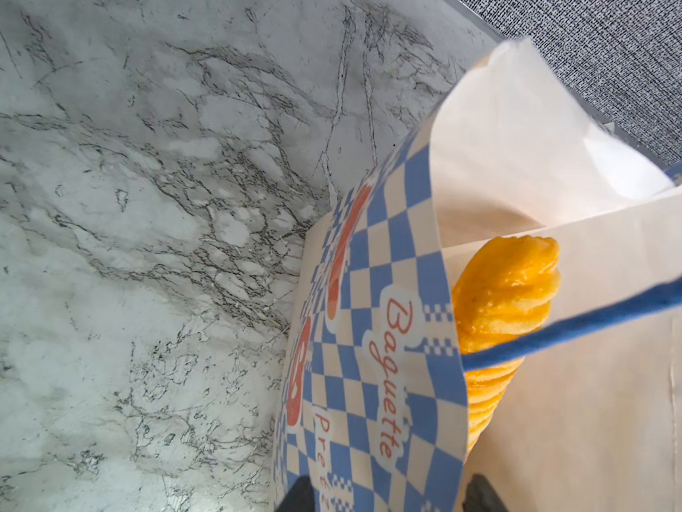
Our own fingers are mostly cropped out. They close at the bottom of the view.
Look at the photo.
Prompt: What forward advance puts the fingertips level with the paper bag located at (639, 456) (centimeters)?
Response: 6.1

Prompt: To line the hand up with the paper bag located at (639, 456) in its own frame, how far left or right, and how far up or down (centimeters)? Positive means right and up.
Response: [12.5, -6.1]

